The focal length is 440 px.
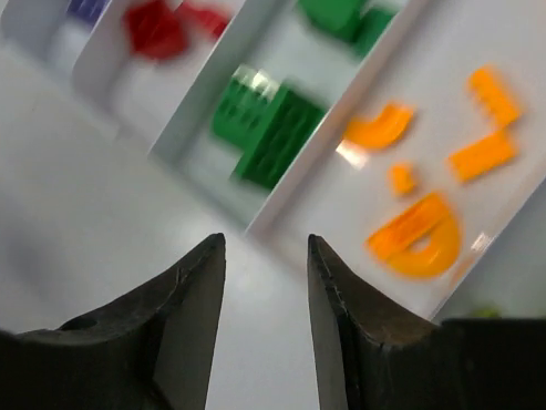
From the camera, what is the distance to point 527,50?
224 millimetres

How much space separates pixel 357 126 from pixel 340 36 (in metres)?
0.05

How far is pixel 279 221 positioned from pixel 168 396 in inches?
7.43

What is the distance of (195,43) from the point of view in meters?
0.29

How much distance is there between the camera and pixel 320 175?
0.858 feet

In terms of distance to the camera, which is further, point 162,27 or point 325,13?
point 162,27

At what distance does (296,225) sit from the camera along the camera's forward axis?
0.27 m

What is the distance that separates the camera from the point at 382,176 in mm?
250

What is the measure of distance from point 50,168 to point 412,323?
332mm

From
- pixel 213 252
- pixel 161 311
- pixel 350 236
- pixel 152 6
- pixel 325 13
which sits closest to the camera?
pixel 161 311

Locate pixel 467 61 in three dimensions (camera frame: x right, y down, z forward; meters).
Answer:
(0.107, -0.079, 0.234)

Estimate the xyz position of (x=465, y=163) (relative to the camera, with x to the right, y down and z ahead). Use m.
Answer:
(0.102, -0.022, 0.228)

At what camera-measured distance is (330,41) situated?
25.7 centimetres

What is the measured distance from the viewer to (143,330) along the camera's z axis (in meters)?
0.07

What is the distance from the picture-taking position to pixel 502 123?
0.714 ft

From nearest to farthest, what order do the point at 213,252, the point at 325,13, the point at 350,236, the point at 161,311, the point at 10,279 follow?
the point at 161,311, the point at 213,252, the point at 325,13, the point at 350,236, the point at 10,279

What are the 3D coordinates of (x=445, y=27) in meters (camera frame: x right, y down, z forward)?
(0.097, -0.099, 0.237)

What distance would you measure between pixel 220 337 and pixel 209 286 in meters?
0.18

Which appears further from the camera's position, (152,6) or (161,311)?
(152,6)

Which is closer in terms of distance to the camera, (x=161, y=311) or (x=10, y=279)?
(x=161, y=311)

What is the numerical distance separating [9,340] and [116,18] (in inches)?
11.26

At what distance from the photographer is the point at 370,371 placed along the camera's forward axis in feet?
0.15

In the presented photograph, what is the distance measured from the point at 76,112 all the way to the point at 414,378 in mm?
343
